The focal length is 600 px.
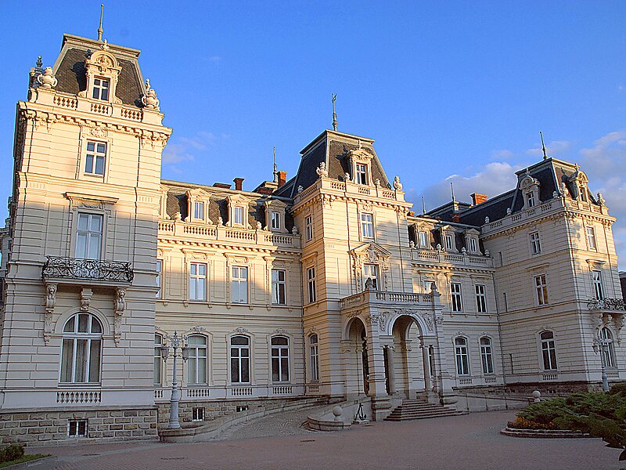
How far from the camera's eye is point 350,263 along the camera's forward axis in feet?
121

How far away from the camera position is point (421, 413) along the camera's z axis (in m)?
31.4

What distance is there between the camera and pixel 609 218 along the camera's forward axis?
4419 centimetres

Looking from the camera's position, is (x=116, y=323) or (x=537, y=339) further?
(x=537, y=339)

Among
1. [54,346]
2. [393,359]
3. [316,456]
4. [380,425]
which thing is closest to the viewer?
[316,456]

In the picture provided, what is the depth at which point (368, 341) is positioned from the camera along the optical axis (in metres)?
32.9

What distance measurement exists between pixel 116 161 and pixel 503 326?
31637 mm

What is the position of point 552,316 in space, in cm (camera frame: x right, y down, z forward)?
(1672, 566, 4162)

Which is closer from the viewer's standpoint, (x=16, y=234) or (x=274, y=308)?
(x=16, y=234)

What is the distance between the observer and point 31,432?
22.1 metres

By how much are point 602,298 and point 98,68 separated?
3578 centimetres

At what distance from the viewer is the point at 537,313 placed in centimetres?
4272

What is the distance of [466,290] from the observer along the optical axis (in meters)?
45.1

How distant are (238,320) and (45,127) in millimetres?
15588

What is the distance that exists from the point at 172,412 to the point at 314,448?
810 cm

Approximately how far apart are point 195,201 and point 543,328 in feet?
84.4

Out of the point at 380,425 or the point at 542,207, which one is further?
the point at 542,207

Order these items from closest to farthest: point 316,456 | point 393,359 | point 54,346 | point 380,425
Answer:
point 316,456
point 54,346
point 380,425
point 393,359

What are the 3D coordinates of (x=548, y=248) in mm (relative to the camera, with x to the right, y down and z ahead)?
(16787, 978, 42500)

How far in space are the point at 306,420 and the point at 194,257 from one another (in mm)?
11881

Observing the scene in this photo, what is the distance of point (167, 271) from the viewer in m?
34.2

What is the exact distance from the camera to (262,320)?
36.3 m

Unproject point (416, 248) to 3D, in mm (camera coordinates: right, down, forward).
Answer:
(7582, 1001, 43531)
